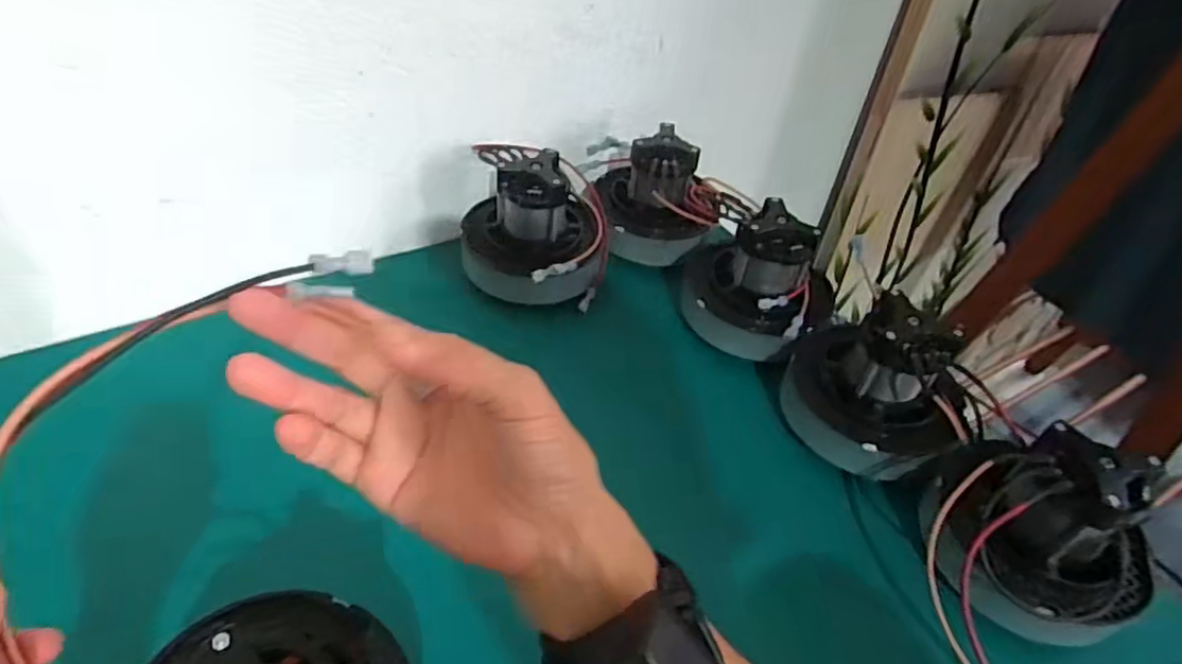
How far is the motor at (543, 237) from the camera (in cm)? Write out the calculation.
Edge pixels: (532, 146), (532, 306)
Actual size: about 14.6 cm
Apparent size = 306 - 146 = 160 px
Focal length: about 660 px
Distance = focal length * actual size / apparent size = 660 * 14.6 / 160 = 60.2 cm
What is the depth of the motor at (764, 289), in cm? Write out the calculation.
Edge pixels: (698, 337), (820, 231)
Actual size: about 13.7 cm
Apparent size = sqrt((820 - 698)^2 + (337 - 231)^2) = 162 px
Distance = focal length * actual size / apparent size = 660 * 13.7 / 162 = 55.8 cm
